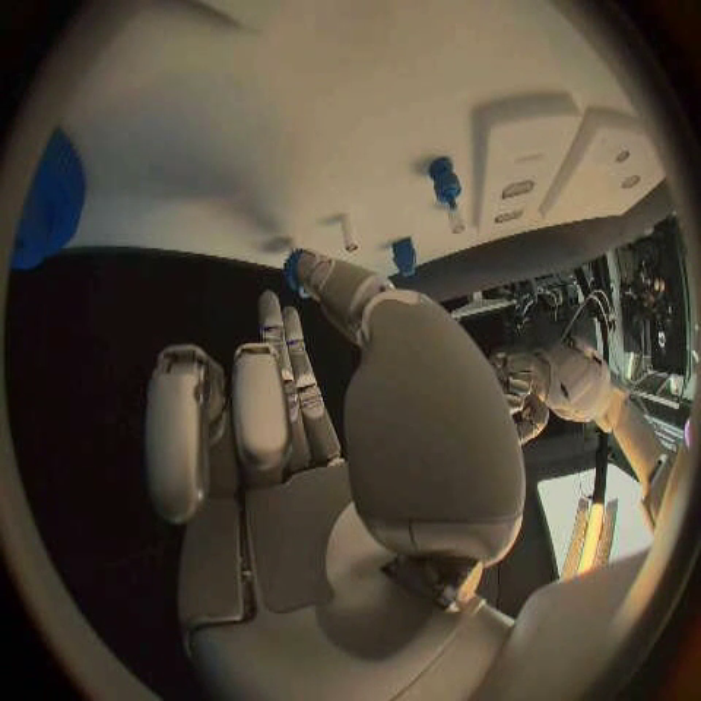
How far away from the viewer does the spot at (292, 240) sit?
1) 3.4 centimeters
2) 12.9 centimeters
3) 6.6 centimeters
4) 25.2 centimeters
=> 2) 12.9 centimeters
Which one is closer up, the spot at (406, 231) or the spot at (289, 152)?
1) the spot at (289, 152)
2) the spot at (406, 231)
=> 1) the spot at (289, 152)
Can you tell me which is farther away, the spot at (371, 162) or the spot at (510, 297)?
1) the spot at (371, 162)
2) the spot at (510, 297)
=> 2) the spot at (510, 297)
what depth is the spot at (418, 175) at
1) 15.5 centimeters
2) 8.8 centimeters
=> 2) 8.8 centimeters
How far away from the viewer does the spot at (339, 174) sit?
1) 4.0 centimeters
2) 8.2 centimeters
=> 2) 8.2 centimeters
